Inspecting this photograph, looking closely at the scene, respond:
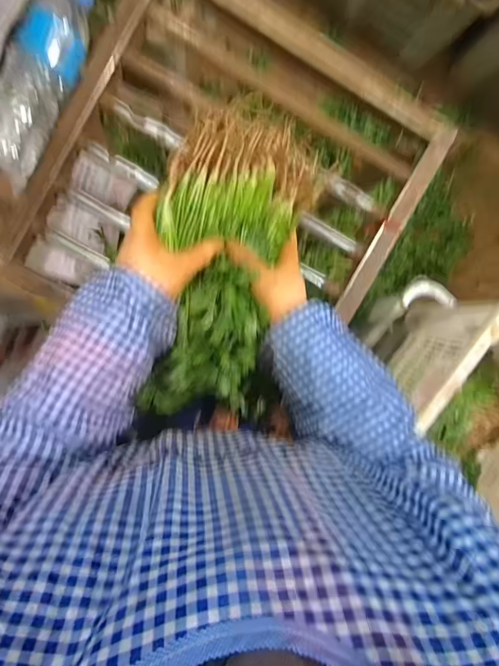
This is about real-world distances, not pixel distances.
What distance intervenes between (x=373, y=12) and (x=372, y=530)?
1446mm

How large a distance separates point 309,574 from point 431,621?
0.06 meters

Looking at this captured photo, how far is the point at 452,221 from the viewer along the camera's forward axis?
134.3 centimetres

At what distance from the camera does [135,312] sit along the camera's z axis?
352mm

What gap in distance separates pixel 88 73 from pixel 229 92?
170 millimetres

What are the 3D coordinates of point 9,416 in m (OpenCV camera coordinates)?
(-0.202, 0.070, 0.317)

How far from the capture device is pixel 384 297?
122.0 cm

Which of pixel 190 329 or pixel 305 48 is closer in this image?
pixel 190 329

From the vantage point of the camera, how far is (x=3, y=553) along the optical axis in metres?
0.19

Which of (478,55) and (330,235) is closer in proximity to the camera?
(330,235)

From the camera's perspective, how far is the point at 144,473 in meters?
0.28

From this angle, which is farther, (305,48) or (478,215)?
(478,215)

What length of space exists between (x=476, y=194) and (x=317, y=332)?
1270 mm

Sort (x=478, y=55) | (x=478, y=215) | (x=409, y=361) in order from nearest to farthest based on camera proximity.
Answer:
(x=409, y=361) → (x=478, y=55) → (x=478, y=215)

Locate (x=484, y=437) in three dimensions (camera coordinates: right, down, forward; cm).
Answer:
(59.6, 26.5, 95.6)

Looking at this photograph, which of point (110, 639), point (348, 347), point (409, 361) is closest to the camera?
point (110, 639)

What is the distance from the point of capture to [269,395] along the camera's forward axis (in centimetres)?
48.5

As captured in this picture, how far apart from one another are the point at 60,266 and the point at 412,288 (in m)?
0.84

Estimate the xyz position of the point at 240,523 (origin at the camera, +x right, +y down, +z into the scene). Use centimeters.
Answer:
(-0.5, 10.6, 21.0)

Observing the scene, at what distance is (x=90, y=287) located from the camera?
381 mm

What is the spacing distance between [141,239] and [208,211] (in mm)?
82

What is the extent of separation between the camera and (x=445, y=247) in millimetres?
1354

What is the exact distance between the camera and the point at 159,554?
192 millimetres
